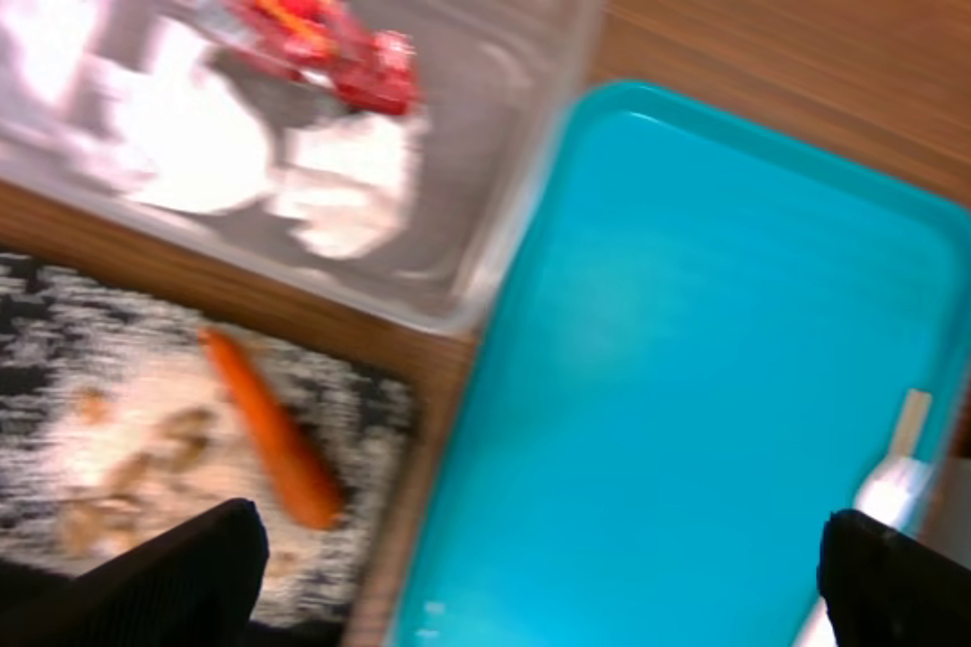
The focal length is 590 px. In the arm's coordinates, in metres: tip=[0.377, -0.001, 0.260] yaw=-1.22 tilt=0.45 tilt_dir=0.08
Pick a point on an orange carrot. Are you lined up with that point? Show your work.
Orange carrot: pixel (304, 484)
Going straight down, the gripper lands at: (489, 369)
Gap right in the image ≈ -0.101 m
Gap up in the image ≈ -0.062 m
Image right, in the arm's axes = (cos(yaw), sin(yaw)) = (cos(-1.22), sin(-1.22)) = (0.344, -0.939)
Image up, in the arm's axes = (-sin(yaw), cos(yaw)) = (0.939, 0.344)
Move = gap right * image right + gap up * image up = -0.101 * (0.344, -0.939) + (-0.062) * (0.939, 0.344) = (-0.093, 0.074) m
Target = tip + move = (0.377, -0.001) + (-0.093, 0.074) = (0.284, 0.073) m
Length of the move = sqrt((-0.093)^2 + 0.074^2) = 0.119 m
Lined up (within 0.02 m)? 0.119 >= 0.02, so no
